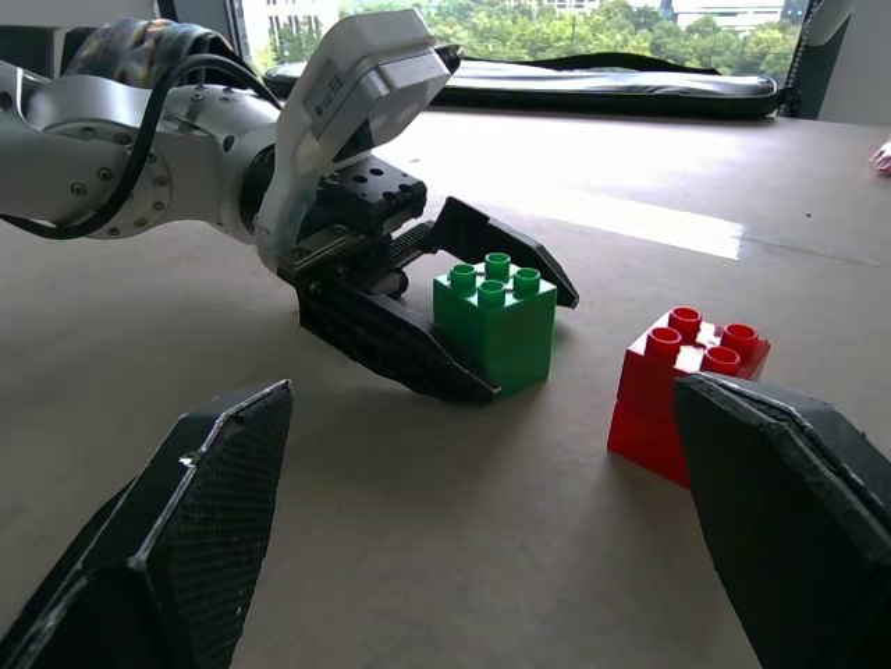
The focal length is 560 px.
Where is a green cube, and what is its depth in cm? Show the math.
Position in the image: (493, 305)
Endpoints: (465, 351), (542, 279)
Apparent size = √((542 − 465)² + (351 − 279)²) = 105 px
Real size ≈ 3.7 cm
Distance = focal length × real size ÷ apparent size = 560 × 3.7 ÷ 105 = 19.7 cm
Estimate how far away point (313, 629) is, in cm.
13.1
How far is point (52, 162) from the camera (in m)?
0.216
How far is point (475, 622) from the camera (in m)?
0.131
